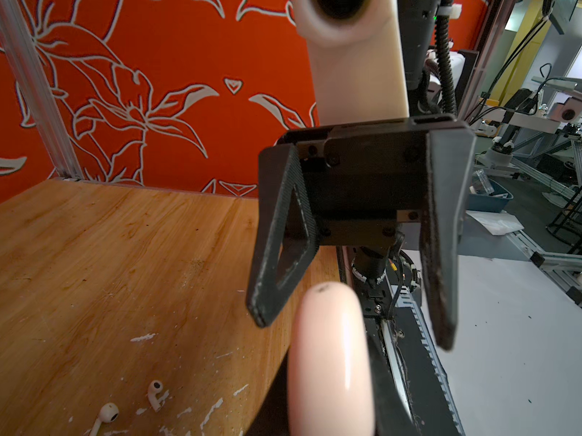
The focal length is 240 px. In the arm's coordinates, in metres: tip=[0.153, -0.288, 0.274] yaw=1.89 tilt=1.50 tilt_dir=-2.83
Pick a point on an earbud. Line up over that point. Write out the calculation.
Earbud: pixel (155, 386)
Where the gripper would land: (328, 349)
Gap right in the picture ≈ -0.179 m
Gap up in the picture ≈ 0.093 m, after correcting for the viewing angle (in raw pixels, the point is below the landing spot)
Picture right, in the arm's axes = (cos(yaw), sin(yaw)) = (cos(1.89), sin(1.89)) = (-0.314, 0.949)
Picture up, in the arm's axes = (-sin(yaw), cos(yaw)) = (-0.949, -0.314)
Move = gap right × picture right + gap up × picture up = -0.179 × (-0.314, 0.949) + 0.093 × (-0.949, -0.314) = (-0.032, -0.199) m
Target = tip + move = (0.153, -0.288) + (-0.032, -0.199) = (0.121, -0.487) m
Distance to move = √((-0.032)² + (-0.199)²) = 0.202 m
Lined up before the move (within 0.02 m)? 0.202 ≥ 0.02, so no
